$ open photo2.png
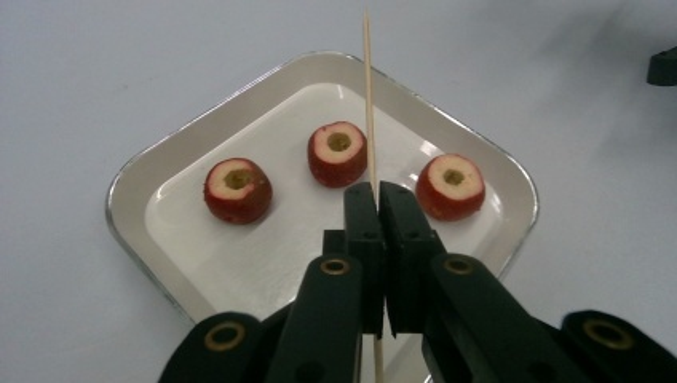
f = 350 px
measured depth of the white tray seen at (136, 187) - 15.4 cm
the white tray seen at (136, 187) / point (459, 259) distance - 14.3 cm
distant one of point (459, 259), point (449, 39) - point (449, 39)
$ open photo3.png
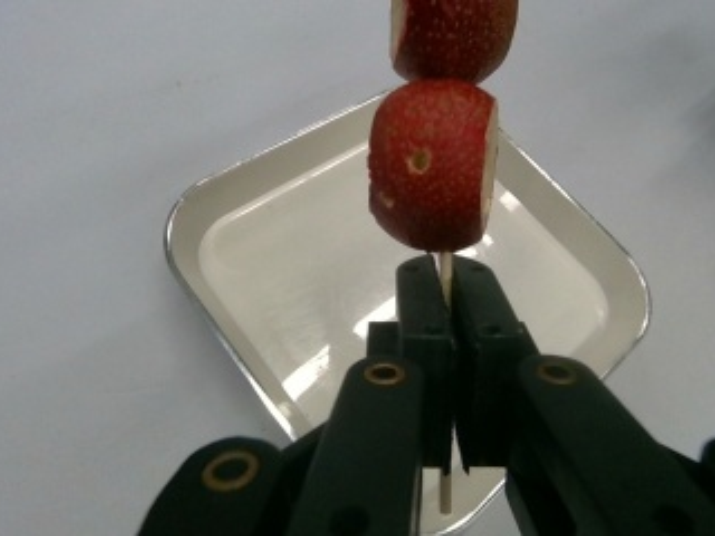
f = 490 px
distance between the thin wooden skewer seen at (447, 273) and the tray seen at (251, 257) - 11.4 cm
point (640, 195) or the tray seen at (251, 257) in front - the tray seen at (251, 257)
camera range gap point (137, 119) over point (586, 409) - 15.7 cm
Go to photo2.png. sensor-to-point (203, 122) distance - 17.0 cm
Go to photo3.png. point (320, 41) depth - 25.6 cm
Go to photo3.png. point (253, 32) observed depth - 25.2 cm
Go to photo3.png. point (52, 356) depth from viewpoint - 17.0 cm
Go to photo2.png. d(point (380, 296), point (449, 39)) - 22.5 cm
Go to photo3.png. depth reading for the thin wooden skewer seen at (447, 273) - 9.5 cm
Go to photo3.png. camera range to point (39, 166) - 20.2 cm
